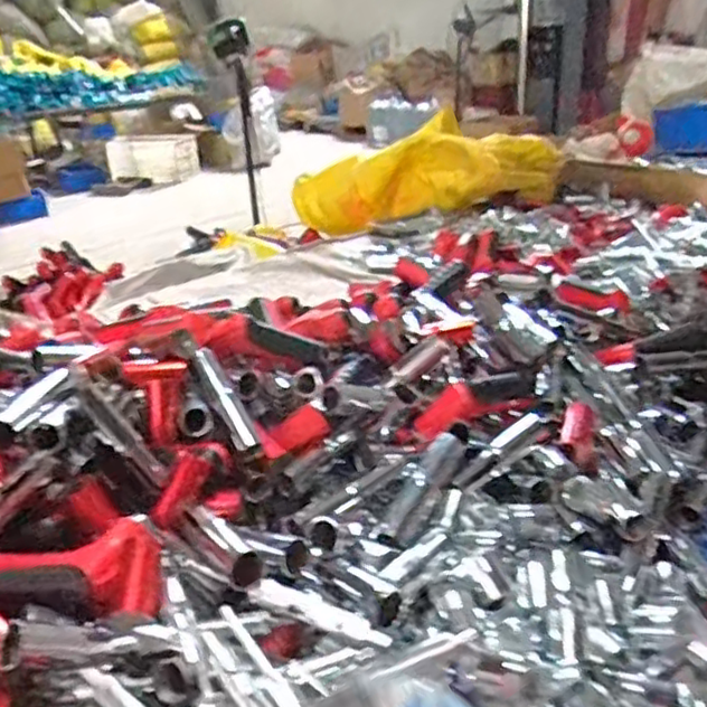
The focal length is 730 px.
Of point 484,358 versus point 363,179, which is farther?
point 363,179

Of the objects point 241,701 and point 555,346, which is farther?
point 555,346

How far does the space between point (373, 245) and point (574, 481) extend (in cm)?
105.2

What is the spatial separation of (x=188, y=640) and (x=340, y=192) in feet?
5.647

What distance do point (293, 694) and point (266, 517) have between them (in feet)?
0.780

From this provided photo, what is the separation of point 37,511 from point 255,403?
237mm

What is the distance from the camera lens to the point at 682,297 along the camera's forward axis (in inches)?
42.23

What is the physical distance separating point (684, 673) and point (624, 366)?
1.233 feet

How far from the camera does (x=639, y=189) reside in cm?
186.0

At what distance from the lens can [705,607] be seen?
0.588m

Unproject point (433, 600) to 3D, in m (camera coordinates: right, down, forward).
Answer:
(0.058, 0.177, 0.528)

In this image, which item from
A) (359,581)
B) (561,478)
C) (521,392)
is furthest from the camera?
(521,392)

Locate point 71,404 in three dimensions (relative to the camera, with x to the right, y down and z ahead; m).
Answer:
(-0.242, 0.044, 0.629)

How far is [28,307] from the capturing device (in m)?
2.157

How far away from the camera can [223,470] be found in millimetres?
657

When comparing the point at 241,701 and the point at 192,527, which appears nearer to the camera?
the point at 241,701

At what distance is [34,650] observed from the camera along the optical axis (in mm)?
476

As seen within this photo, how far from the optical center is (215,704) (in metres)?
0.451

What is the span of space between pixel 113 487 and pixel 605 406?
492 millimetres

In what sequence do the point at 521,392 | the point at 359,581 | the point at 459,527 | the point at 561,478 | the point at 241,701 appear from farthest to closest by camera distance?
the point at 521,392
the point at 561,478
the point at 459,527
the point at 359,581
the point at 241,701

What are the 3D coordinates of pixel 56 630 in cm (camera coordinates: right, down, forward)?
(-20.2, 18.8, 49.9)

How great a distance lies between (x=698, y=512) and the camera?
68.8 cm

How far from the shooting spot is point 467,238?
1395 mm
